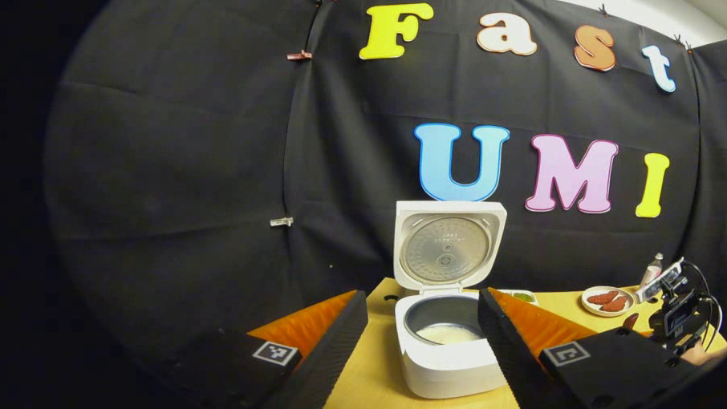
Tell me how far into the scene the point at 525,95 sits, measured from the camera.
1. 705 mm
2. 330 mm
1
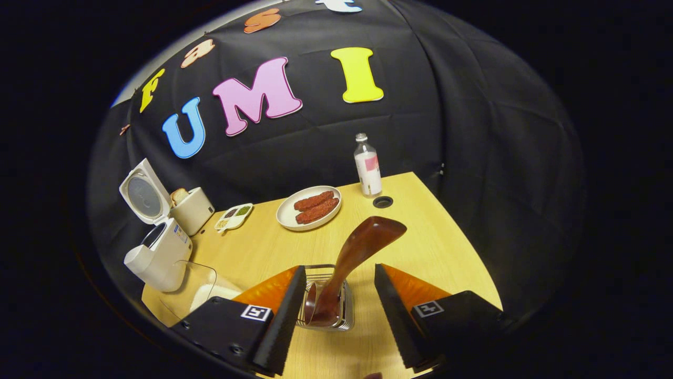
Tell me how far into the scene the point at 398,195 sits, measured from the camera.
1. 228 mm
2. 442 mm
2
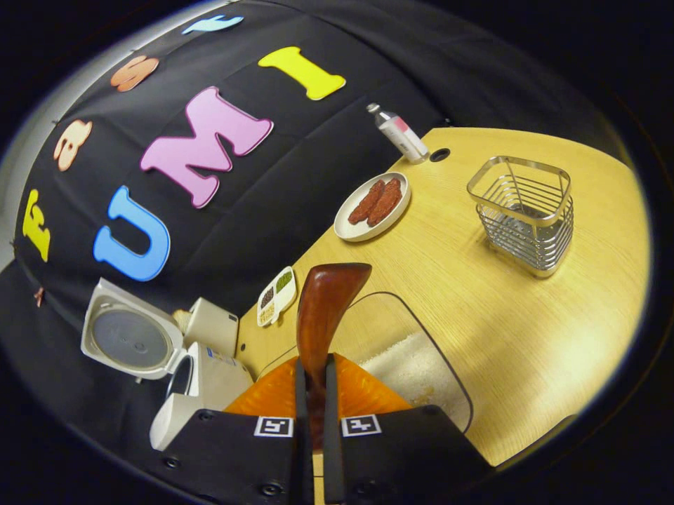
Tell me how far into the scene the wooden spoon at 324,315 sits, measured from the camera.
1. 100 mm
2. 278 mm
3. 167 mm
1
